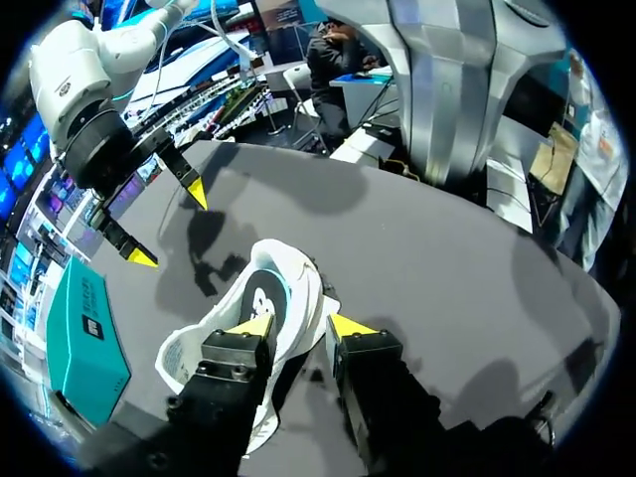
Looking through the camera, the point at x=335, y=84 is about 907 millimetres away.
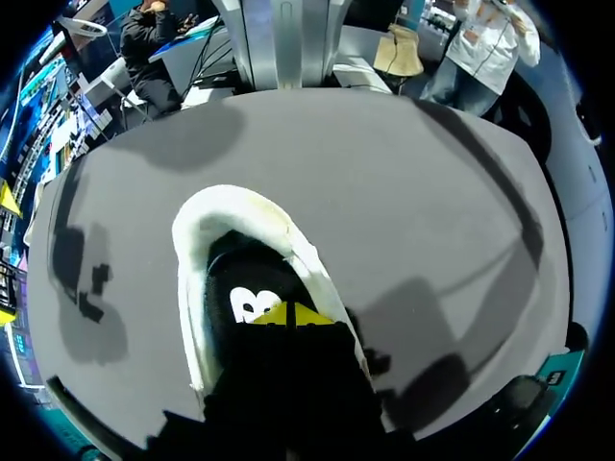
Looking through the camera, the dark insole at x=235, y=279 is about 105 millimetres away.
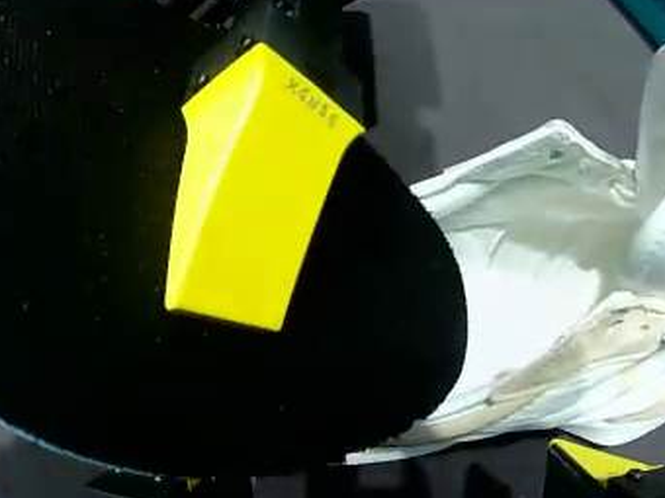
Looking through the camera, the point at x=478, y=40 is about 332 millimetres away.
